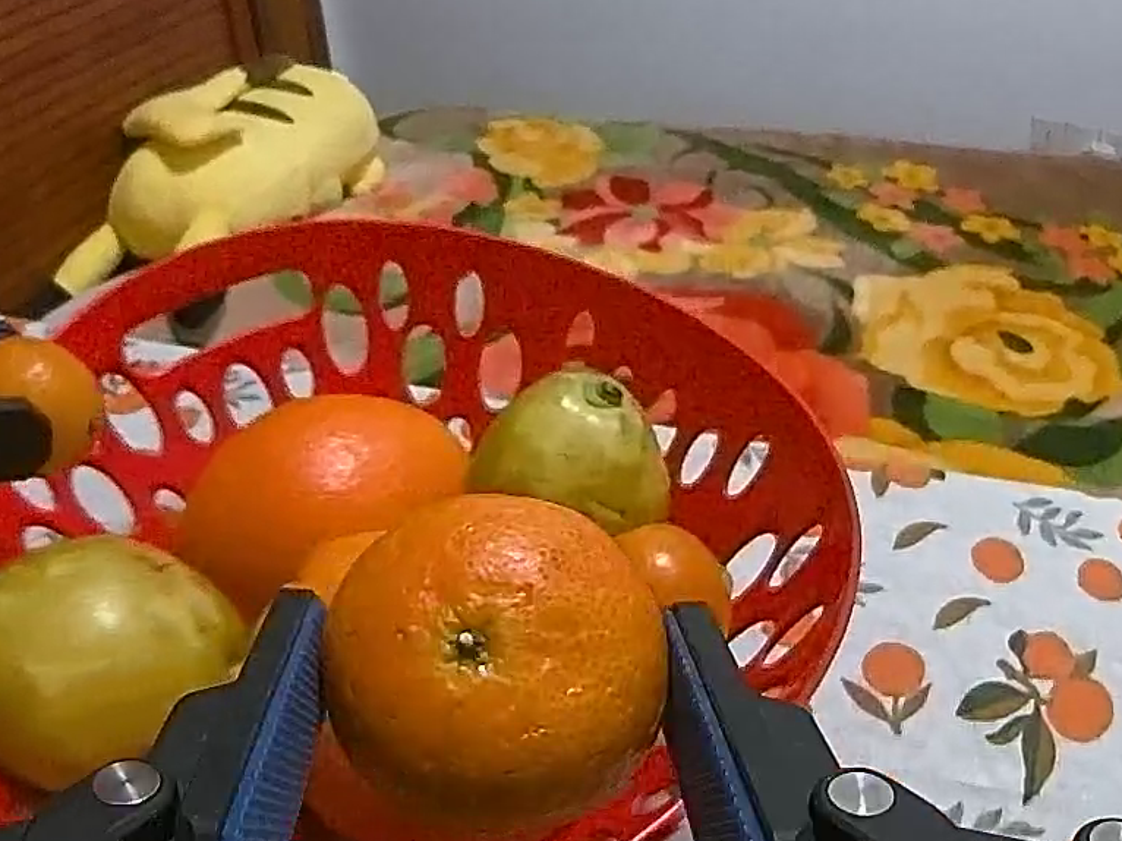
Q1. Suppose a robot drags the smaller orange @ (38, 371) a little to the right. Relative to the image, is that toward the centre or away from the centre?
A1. Toward the centre

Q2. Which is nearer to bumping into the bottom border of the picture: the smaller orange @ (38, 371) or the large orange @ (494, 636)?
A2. The large orange

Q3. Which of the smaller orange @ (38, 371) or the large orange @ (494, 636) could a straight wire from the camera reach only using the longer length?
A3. The smaller orange

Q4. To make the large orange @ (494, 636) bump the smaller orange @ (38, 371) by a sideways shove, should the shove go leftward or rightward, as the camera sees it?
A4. Leftward

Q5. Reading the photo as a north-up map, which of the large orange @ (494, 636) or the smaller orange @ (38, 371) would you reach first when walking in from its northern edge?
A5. The smaller orange

